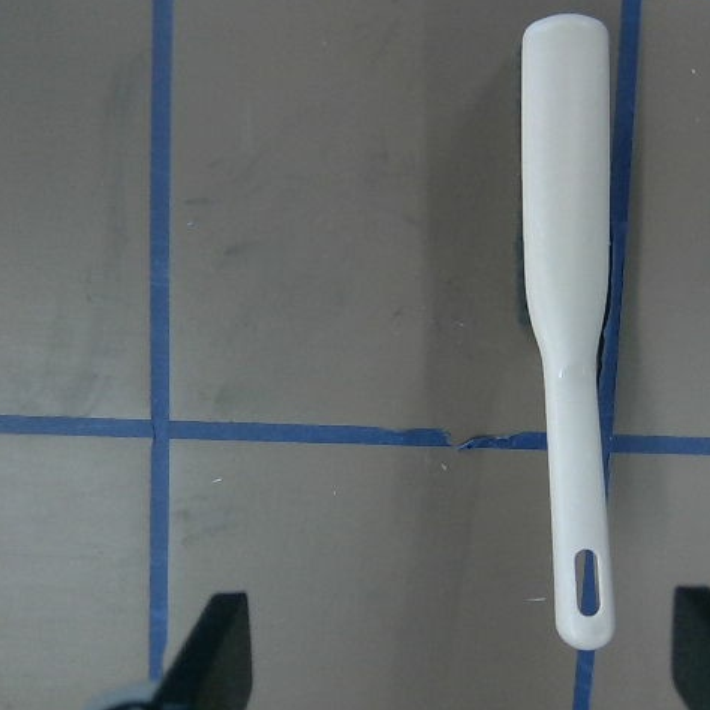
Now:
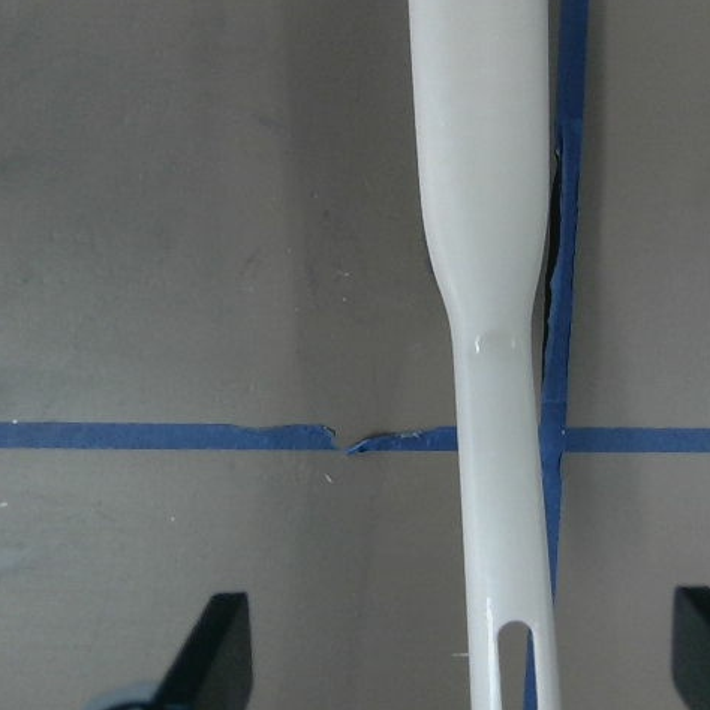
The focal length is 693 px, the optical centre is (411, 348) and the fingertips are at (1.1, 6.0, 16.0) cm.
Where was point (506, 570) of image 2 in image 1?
[580, 517]
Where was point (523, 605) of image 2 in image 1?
[591, 540]
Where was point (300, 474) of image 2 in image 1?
[424, 463]
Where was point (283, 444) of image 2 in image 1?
[414, 441]
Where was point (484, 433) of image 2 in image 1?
[566, 431]
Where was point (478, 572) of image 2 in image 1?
[561, 518]
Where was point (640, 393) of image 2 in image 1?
[666, 411]
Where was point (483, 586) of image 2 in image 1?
[564, 526]
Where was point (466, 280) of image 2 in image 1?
[554, 329]
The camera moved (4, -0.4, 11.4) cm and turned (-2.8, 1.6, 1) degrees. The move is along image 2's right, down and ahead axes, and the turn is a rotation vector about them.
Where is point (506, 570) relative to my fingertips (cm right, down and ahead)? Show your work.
Same point in image 1: (580, 517)
Lens distortion: small
With the camera's turn undone = (580, 517) rotated by (2.8, -1.6, -1) degrees = (561, 478)
Shift in y = 478 - 570 = -92 px
Pixels from centre = 478 - 348 = 130 px
Depth = (focal length * move down - pixels from centre * move ahead) / shift = (693 * (-0.4) - 130 * 11.4) / (-92) = (-277.2 - 1482) / (-92) = -1759.2 / (-92) = 19.1 cm
Right of the camera = (x - centre x) * depth / focal length = (506 - 411) * 19.1 / 693 = 2.6 cm
Down from the camera = (y - centre y) * depth / focal length = (570 - 348) * 19.1 / 693 = 6.1 cm
From the fingertips = (right, down, depth) - fingertips = (2.6, 6.1, 19.1) - (1.1, 6.0, 16.0) = (1.5, 0.1, 3.1) cm
Between the fingers? no
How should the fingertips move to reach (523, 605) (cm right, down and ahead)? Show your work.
Same point in image 1: (591, 540)
Lens distortion: small
With the camera's turn undone = (591, 540) rotated by (2.8, -1.6, -1) degrees = (571, 500)
Shift in y = 500 - 605 = -105 px
Pixels from centre = 500 - 348 = 152 px
Depth = (focal length * move down - pixels from centre * move ahead) / shift = (693 * (-0.4) - 152 * 11.4) / (-105) = (-277.2 - 1732.8) / (-105) = -2010 / (-105) = 19.1 cm
Right of the camera = (x - centre x) * depth / focal length = (523 - 411) * 19.1 / 693 = 3.1 cm
Down from the camera = (y - centre y) * depth / focal length = (605 - 348) * 19.1 / 693 = 7.1 cm
From the fingertips = (right, down, depth) - fingertips = (3.1, 7.1, 19.1) - (1.1, 6.0, 16.0) = (2.0, 1.1, 3.1) cm
Between the fingers? no
